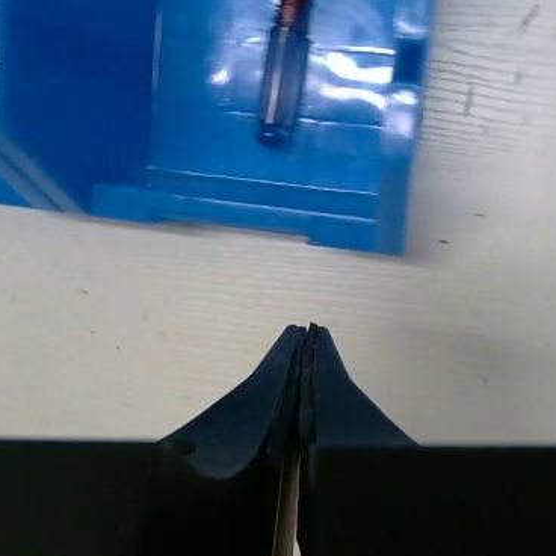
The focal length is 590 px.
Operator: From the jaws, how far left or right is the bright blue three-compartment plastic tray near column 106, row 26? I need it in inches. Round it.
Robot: 4 inches to the left
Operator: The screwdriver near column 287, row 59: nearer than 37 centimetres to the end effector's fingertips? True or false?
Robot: True
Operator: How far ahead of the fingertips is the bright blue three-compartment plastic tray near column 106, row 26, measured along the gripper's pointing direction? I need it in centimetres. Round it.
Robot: 16 centimetres
